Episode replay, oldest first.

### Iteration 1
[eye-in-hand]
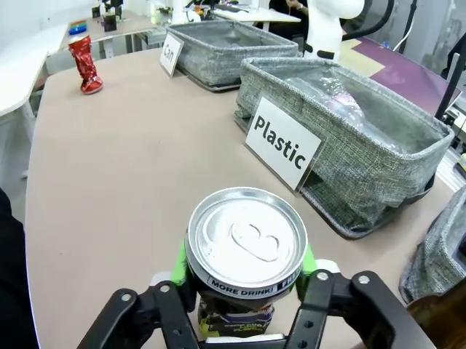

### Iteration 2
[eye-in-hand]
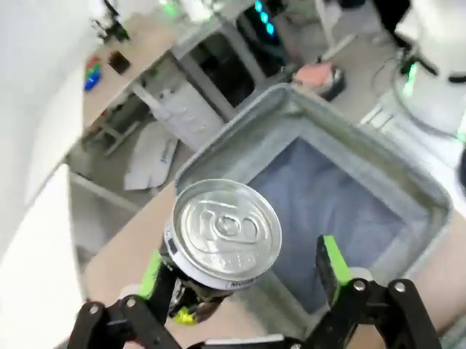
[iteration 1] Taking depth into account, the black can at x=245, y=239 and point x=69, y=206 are 25.7 cm apart.
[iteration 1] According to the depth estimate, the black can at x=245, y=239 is 11.1 cm from the camera.
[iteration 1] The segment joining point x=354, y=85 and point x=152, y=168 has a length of 36.9 cm.
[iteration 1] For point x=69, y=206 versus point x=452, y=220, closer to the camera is point x=452, y=220.
